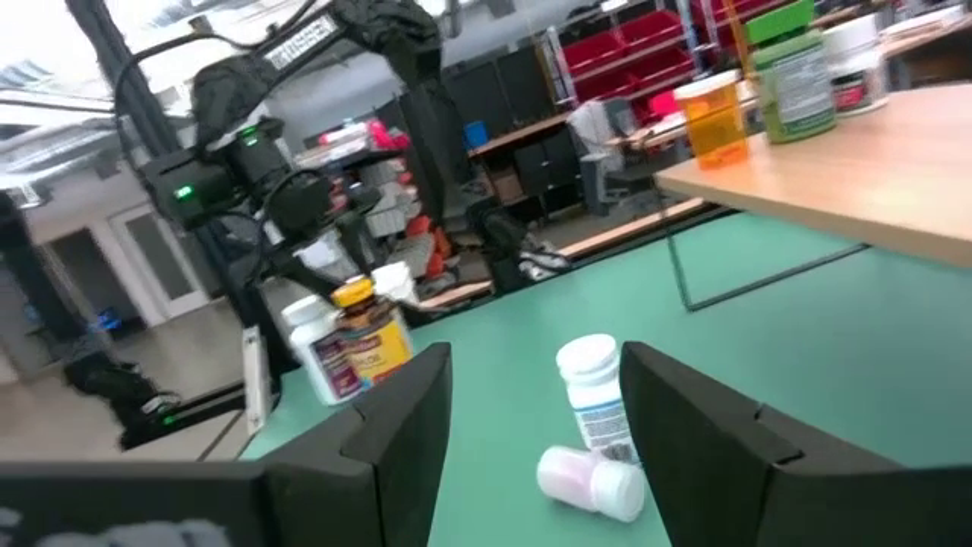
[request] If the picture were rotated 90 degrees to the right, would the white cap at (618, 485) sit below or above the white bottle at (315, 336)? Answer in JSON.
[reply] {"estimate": "below"}
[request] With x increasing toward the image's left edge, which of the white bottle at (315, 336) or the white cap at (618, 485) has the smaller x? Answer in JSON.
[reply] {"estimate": "the white cap"}
